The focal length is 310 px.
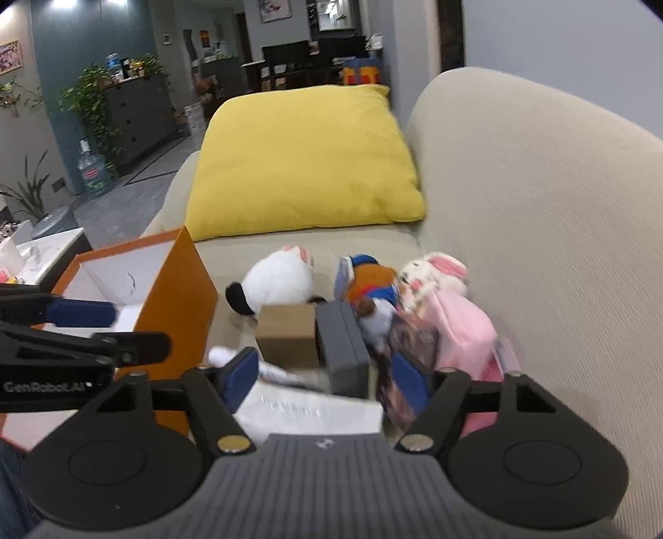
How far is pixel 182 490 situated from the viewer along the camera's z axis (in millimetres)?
39

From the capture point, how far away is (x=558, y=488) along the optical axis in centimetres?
3.4

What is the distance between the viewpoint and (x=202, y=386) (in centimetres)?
7.9

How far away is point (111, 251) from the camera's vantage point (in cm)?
34.6

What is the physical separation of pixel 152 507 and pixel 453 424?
6.7 cm

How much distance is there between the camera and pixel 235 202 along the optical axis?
0.478m

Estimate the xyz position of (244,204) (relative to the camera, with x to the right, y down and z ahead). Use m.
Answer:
(-0.139, -0.104, 0.477)

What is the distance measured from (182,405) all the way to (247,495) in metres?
0.050

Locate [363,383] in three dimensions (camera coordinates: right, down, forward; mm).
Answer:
(26, 92, 237)

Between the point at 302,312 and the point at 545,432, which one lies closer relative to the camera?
the point at 545,432

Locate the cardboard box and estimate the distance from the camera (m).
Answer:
(288, 336), 0.264 m

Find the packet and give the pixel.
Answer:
[307, 411]

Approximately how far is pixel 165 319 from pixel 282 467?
271mm

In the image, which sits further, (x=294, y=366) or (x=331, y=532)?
(x=294, y=366)

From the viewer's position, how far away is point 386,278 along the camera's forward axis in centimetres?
33.5

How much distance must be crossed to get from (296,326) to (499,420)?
0.226 metres

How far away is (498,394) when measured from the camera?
2.98 inches

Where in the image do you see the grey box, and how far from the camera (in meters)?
(342, 349), 0.236 meters

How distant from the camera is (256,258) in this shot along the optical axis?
1.466 feet

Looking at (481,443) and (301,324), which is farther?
(301,324)
